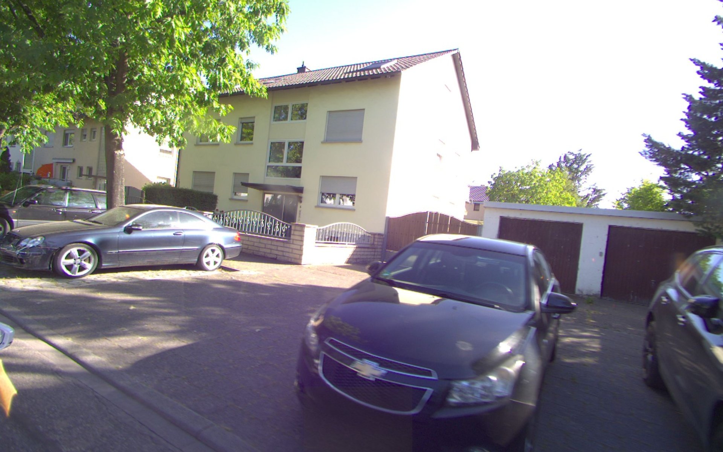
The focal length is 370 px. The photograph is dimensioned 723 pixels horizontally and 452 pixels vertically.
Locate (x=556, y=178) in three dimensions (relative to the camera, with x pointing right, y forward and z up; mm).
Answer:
(20449, 39292, 5897)

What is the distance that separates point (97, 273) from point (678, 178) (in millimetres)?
13589

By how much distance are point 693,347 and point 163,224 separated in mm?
8556

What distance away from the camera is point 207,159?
20.7m

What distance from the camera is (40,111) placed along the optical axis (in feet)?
51.0

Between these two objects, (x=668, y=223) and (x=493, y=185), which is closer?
(x=668, y=223)

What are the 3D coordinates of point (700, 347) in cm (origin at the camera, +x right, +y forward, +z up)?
(243, 268, -77)

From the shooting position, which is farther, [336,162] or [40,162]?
[40,162]

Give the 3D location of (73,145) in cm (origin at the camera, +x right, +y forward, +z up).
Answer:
(-2255, 2894, 681)

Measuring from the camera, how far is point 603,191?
209 feet

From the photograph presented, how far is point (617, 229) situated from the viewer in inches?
438

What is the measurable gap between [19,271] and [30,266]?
846mm

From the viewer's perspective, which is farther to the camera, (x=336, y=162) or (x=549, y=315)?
(x=336, y=162)

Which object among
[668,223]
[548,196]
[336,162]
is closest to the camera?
[668,223]

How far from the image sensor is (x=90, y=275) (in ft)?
22.8

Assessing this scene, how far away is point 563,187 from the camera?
47911 mm

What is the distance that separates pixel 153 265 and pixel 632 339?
9.38 m

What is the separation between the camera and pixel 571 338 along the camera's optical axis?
19.9ft

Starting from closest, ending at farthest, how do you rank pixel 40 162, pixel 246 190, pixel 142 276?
pixel 142 276 < pixel 246 190 < pixel 40 162

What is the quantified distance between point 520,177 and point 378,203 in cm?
3153

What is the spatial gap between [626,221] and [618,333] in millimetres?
5531

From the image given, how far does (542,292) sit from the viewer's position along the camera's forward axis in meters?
3.35

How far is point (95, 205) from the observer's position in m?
11.5
